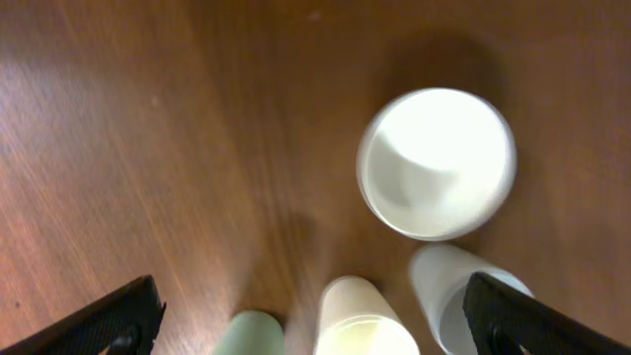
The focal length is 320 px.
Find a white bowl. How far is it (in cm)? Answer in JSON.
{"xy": [437, 157], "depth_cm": 30.1}
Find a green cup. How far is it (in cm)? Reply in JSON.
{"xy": [252, 336], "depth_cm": 27.2}
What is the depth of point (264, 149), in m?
0.29
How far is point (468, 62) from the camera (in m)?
0.29
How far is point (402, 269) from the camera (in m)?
0.32
